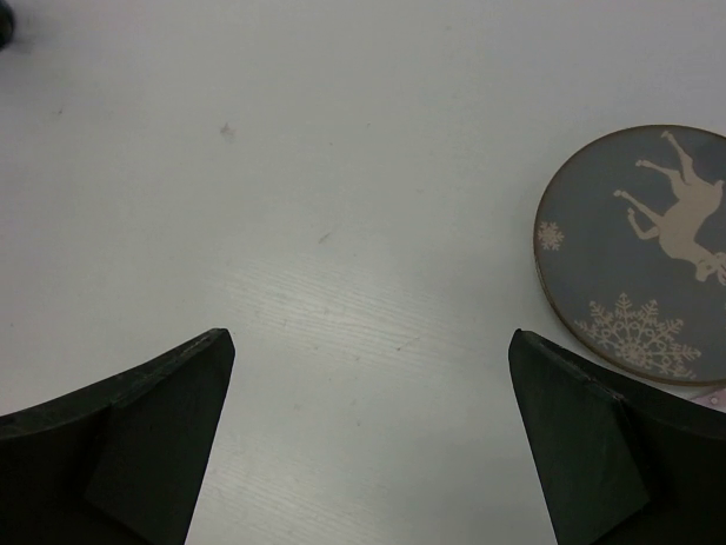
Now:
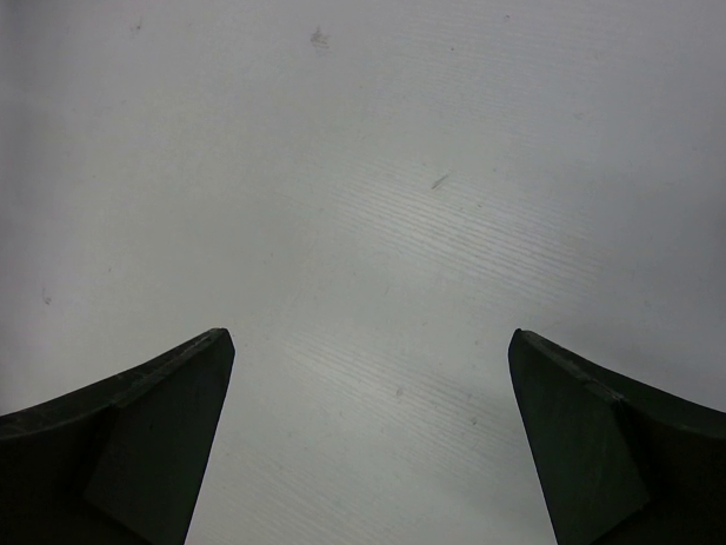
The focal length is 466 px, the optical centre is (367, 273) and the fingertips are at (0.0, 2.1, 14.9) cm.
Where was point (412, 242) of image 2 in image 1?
[304, 284]
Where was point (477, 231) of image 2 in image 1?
[354, 273]
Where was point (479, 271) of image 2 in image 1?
[359, 305]
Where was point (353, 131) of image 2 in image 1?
[255, 200]
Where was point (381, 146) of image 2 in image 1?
[278, 212]
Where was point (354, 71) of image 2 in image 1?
[256, 156]
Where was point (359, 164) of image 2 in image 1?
[260, 225]
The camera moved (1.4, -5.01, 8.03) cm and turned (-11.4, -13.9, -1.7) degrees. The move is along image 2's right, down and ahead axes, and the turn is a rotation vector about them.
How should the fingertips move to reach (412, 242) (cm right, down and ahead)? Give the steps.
Match in image 1: (304, 284)
Lens distortion: small
Without the rotation = (304, 284) rotated by (11.4, 13.9, 1.7) degrees = (419, 190)
Parallax in y = 190 − 242 = -52 px
Pixels from centre = 190 − 273 = -83 px
Depth = (focal length × move down − pixels from centre × move ahead) ÷ parallax = (466 × (-5.01) − (-83) × 8.03) ÷ (-52) = (-2334.66 − (-666.49)) ÷ (-52) = -1668.17 ÷ (-52) = 32.1 cm
Right of the camera = (x − centre x) × depth ÷ focal length = (412 − 367) × 32.1 ÷ 466 = 3.1 cm
Down from the camera = (y − centre y) × depth ÷ focal length = (242 − 273) × 32.1 ÷ 466 = -2.1 cm
From the fingertips = (right, down, depth) − fingertips = (3.1, -2.1, 32.1) − (0.0, 2.1, 14.9) = (3.1, -4.2, 17.2) cm
Would the fingertips close on that exact spot? no
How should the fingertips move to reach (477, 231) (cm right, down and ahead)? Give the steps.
Match in image 1: (354, 273)
Lens distortion: small
Without the rotation = (354, 273) rotated by (11.4, 13.9, 1.7) degrees = (471, 179)
Parallax in y = 179 − 231 = -52 px
Pixels from centre = 179 − 273 = -94 px
Depth = (focal length × move down − pixels from centre × move ahead) ÷ parallax = (466 × (-5.01) − (-94) × 8.03) ÷ (-52) = (-2334.66 − (-754.82)) ÷ (-52) = -1579.84 ÷ (-52) = 30.4 cm
Right of the camera = (x − centre x) × depth ÷ focal length = (477 − 367) × 30.4 ÷ 466 = 7.2 cm
Down from the camera = (y − centre y) × depth ÷ focal length = (231 − 273) × 30.4 ÷ 466 = -2.7 cm
From the fingertips = (right, down, depth) − fingertips = (7.2, -2.7, 30.4) − (0.0, 2.1, 14.9) = (7.2, -4.8, 15.5) cm
Would the fingertips close on that exact spot? no
